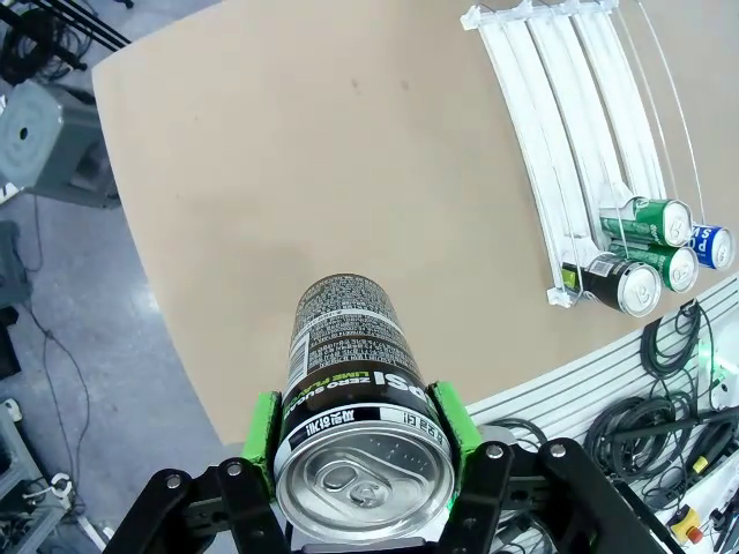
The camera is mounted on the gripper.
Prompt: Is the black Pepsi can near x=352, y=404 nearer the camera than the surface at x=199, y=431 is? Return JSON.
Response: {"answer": true}

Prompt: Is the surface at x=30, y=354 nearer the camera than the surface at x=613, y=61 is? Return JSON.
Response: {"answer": false}

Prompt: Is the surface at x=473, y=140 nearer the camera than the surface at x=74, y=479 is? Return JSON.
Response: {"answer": true}

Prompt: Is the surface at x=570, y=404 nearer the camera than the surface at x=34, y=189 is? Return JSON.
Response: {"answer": true}

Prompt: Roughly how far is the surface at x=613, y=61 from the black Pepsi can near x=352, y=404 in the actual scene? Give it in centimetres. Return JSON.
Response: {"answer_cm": 58.8}

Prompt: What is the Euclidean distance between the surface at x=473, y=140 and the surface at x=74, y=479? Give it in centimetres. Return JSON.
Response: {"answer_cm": 209.9}

